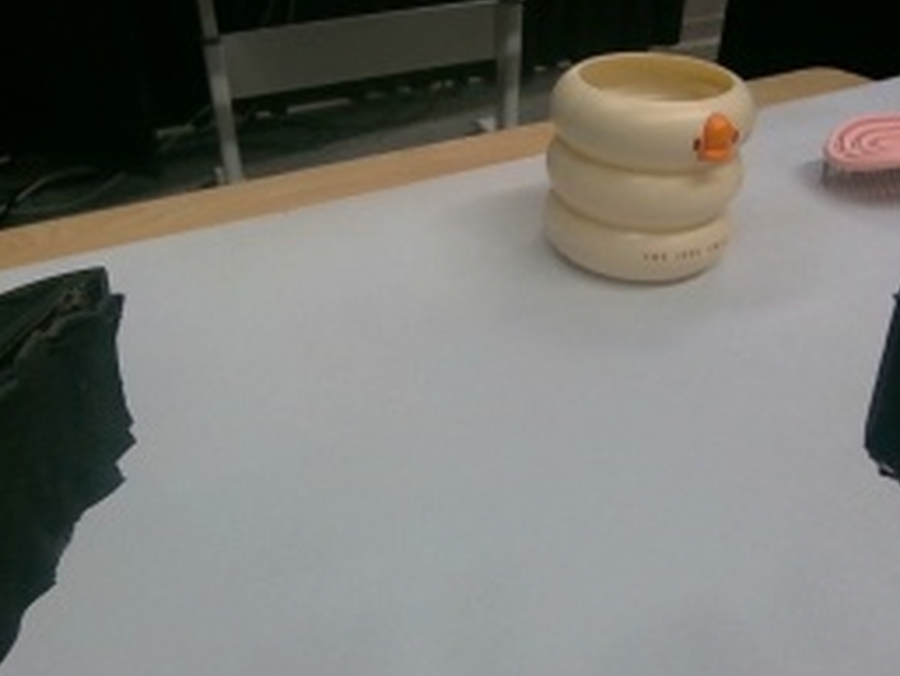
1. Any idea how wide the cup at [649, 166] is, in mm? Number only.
96
